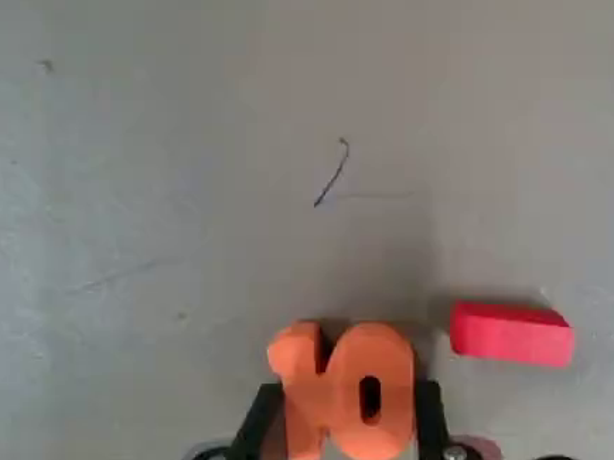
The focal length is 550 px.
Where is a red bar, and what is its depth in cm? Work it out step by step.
Pixel: (511, 334)
Endpoints: (450, 328), (574, 341)
Apparent size = √((574 - 450)² + (341 - 328)²) = 125 px
Real size ≈ 3.2 cm
Depth = focal length · real size / apparent size = 550 · 3.2 / 125 = 14.1 cm
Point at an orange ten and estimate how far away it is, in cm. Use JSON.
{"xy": [350, 394], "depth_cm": 14.8}
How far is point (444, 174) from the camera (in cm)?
15.0
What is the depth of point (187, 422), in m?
0.164
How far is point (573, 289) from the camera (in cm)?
15.2
